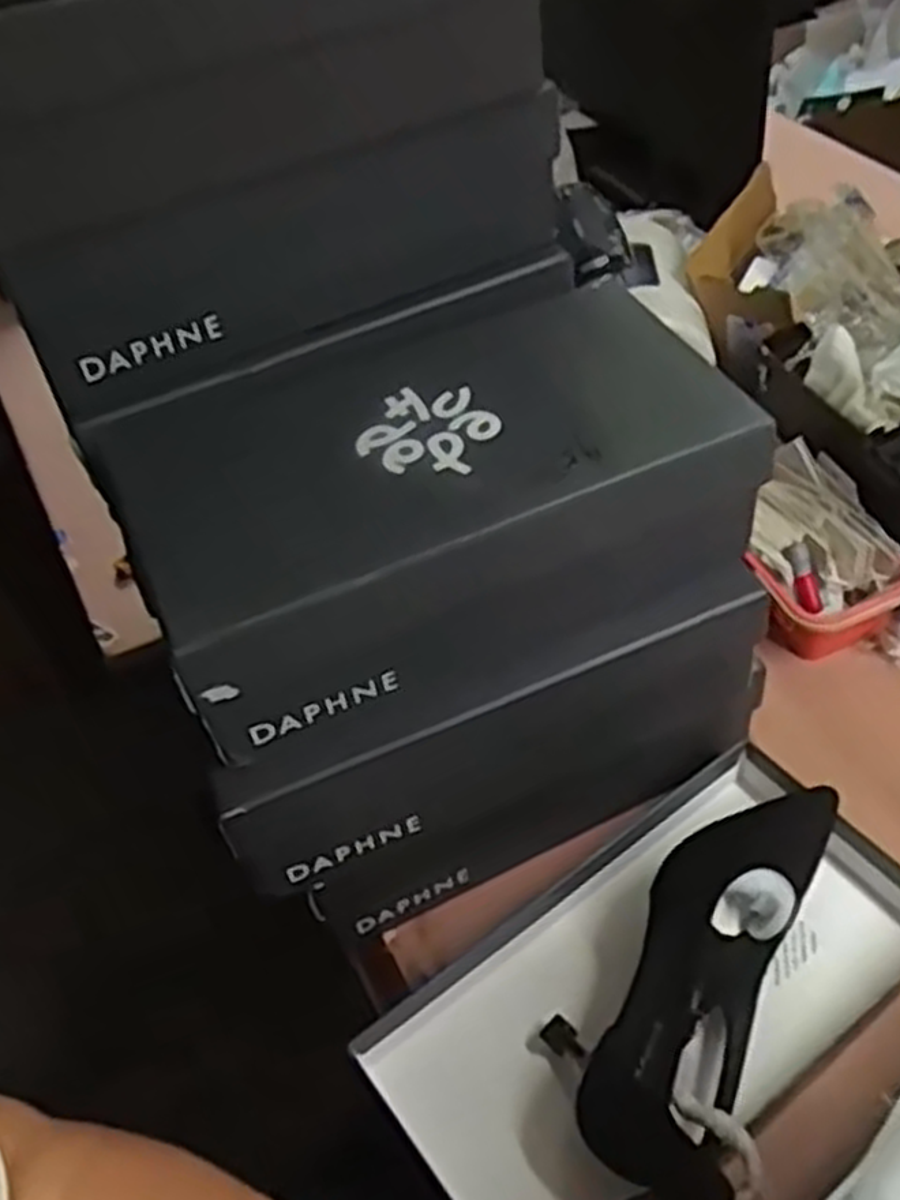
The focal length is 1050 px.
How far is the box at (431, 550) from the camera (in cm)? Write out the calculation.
Edges: (147, 599), (735, 385)
Real size: about 32.5 cm
Apparent size = sqrt((735 - 147)^2 + (599 - 385)^2) = 626 px
Distance = focal length * real size / apparent size = 1050 * 32.5 / 626 = 54.5 cm
